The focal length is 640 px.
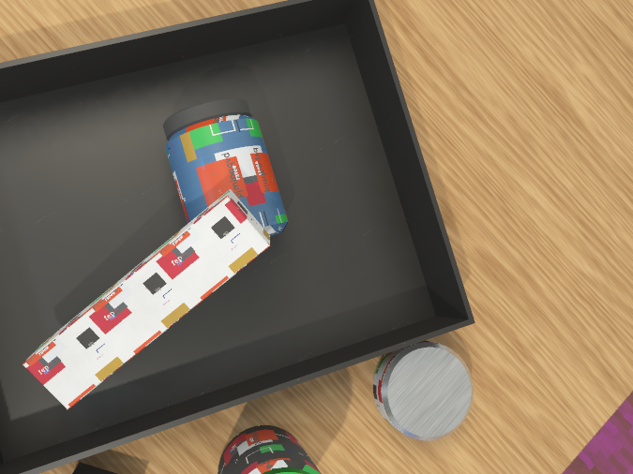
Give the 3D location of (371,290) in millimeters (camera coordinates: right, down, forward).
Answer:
(51, 50, 590)

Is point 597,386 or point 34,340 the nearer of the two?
point 34,340

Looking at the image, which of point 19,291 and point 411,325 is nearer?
point 19,291

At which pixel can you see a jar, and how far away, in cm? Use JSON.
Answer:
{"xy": [222, 160], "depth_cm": 49.2}

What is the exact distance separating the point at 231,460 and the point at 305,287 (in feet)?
0.529

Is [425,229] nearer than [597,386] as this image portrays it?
Yes

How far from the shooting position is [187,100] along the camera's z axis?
1.874 ft

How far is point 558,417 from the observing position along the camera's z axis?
24.37 inches

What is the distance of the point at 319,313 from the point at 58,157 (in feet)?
0.873

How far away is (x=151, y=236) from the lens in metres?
0.555

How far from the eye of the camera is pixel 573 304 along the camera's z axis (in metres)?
0.632

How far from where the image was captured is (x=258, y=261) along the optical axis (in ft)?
1.877

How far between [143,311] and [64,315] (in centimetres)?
11.9

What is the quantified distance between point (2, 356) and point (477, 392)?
42.2 cm

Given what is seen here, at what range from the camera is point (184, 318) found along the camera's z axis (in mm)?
555

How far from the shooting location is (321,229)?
0.586m

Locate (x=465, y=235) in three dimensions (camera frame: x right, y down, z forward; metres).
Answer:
(0.143, -0.001, 0.616)

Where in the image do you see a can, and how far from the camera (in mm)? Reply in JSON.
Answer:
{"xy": [423, 390], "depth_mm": 559}

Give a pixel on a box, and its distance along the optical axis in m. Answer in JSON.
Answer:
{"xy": [148, 300], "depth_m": 0.457}

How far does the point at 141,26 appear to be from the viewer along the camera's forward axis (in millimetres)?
572
